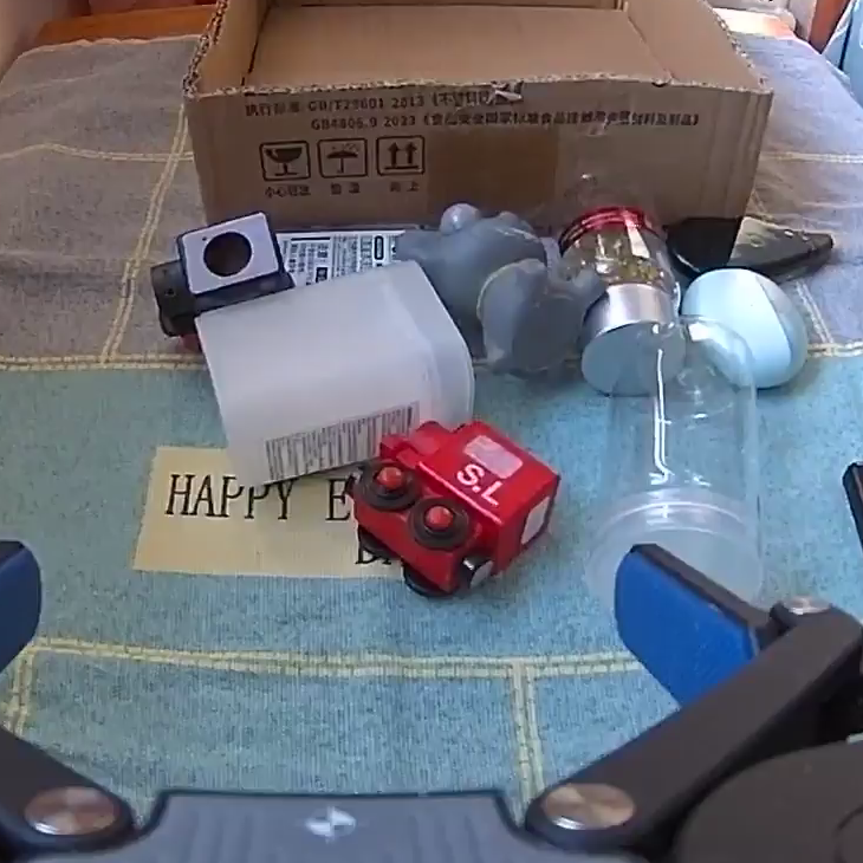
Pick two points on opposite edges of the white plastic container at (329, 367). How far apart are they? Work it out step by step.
Physical size: about 8.2 cm
Opposite edges: (218, 403), (464, 339)
Apparent size = sqrt((464 - 218)^2 + (403 - 339)^2) = 254 px
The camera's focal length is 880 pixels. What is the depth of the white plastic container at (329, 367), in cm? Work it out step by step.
Depth = focal length * physical size / apparent size = 880 * 8.2 / 254 = 28.4 cm
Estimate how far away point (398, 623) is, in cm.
25.8
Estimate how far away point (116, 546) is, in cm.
28.4
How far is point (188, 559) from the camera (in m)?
0.28
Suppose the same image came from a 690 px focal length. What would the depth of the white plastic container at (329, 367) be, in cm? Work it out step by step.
Depth = focal length * physical size / apparent size = 690 * 8.2 / 254 = 22.3 cm
